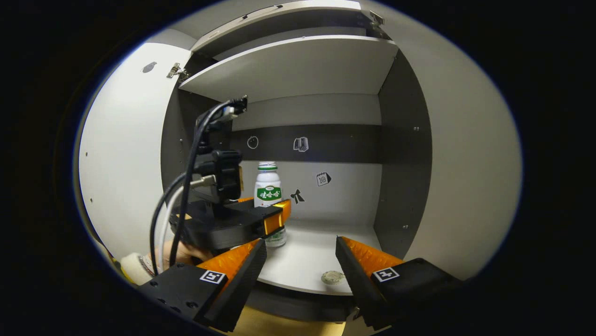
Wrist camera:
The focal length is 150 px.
What's the camera's distance to pixel x=359, y=272?
I'd say 73 mm.
What's nearer the camera in this picture, pixel x=367, y=272 or the small round coaster at x=332, y=276?
Pixel x=367, y=272 is in front.
Distance of pixel x=352, y=90 from the lens?
339 mm or so.
Of pixel x=290, y=71 and pixel x=218, y=144, which is a longer way from the camera?
I think pixel x=218, y=144.
Farther one, pixel x=310, y=279 or pixel x=354, y=155?
That would be pixel x=354, y=155.
How far apart, point to point, are the small round coaster at x=332, y=276 and pixel x=359, y=272?
Close to 180 mm.
